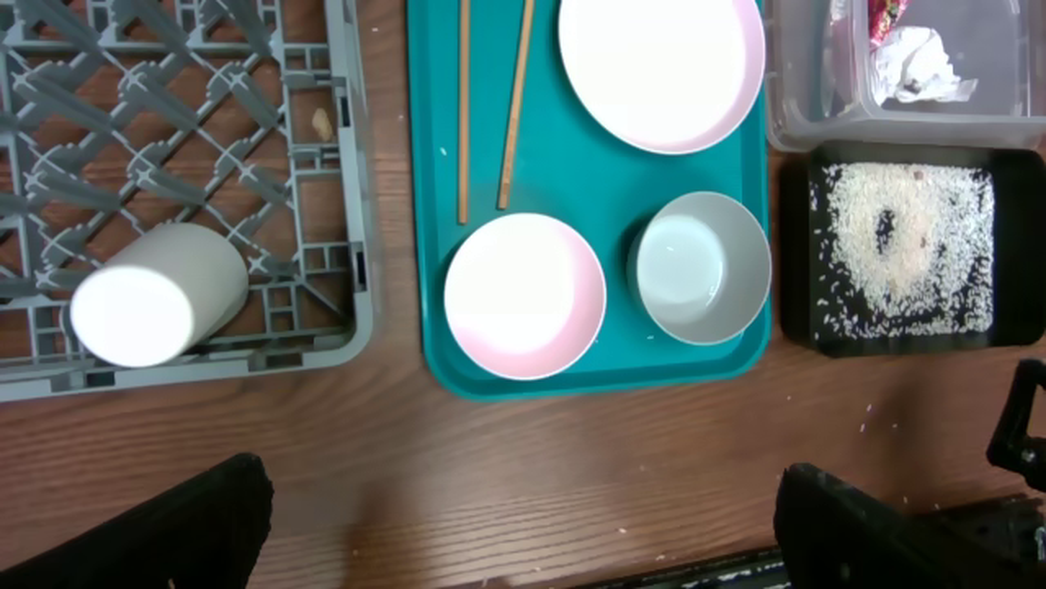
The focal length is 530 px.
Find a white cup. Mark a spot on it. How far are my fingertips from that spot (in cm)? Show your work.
Where the fingertips would meet: at (519, 483), depth ~ 9.5 cm
White cup: at (156, 295), depth ~ 27.1 cm
Forward = object depth - fingertip depth = 27.1 - 9.5 = 17.6 cm
Right of the fingertips ~ -18.9 cm
Down from the fingertips ~ -3.4 cm
Total distance = sqrt(forward**2 + right**2 + down**2) = sqrt(17.6**2 + (-18.9)**2 + (-3.4)**2) = 26.0 cm
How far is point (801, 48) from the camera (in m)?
0.45
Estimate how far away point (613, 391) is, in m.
0.45
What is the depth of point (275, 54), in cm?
37.0
